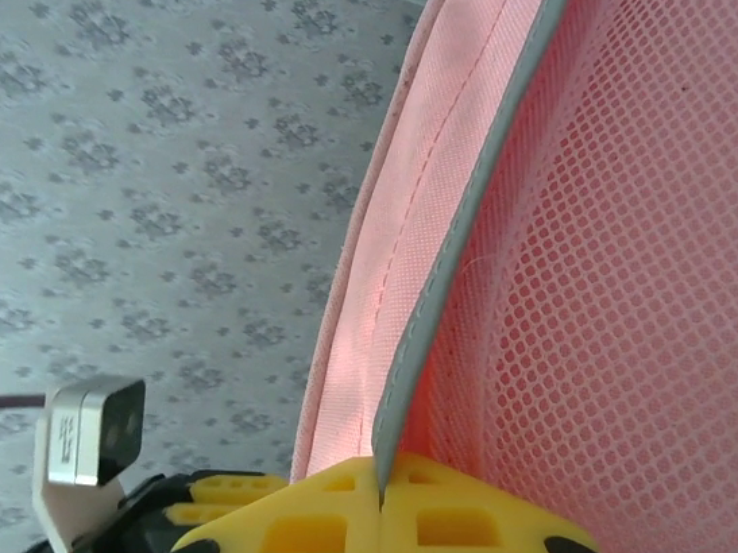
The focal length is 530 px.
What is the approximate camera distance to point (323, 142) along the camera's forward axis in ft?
1.895

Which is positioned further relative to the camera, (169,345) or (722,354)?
(169,345)

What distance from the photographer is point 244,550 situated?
62 mm

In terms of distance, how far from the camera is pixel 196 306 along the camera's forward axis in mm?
582

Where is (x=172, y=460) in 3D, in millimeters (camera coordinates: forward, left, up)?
(621, 233, -218)

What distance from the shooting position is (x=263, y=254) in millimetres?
591

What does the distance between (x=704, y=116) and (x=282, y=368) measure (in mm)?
588

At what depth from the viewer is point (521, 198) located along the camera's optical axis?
0.307 ft

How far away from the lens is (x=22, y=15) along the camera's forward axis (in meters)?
0.462

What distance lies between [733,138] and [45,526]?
28.0cm

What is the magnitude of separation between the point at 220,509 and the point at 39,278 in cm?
39.1

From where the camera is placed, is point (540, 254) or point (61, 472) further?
point (61, 472)

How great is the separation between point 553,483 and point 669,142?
61mm

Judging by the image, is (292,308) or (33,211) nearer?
(33,211)

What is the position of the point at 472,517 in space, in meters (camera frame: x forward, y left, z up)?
(0.071, -0.014, -0.033)

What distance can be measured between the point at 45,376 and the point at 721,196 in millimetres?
623

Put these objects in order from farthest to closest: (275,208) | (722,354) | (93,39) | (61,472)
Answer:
(275,208)
(93,39)
(61,472)
(722,354)

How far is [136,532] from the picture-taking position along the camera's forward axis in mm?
226

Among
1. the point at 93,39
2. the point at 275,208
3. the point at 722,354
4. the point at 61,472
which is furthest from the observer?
the point at 275,208

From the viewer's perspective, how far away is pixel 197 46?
1.683 ft

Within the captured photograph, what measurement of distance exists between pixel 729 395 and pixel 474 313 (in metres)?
0.042

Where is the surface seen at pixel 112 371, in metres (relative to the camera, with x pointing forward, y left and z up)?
(0.571, 0.278, -0.103)

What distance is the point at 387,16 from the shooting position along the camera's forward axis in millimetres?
561
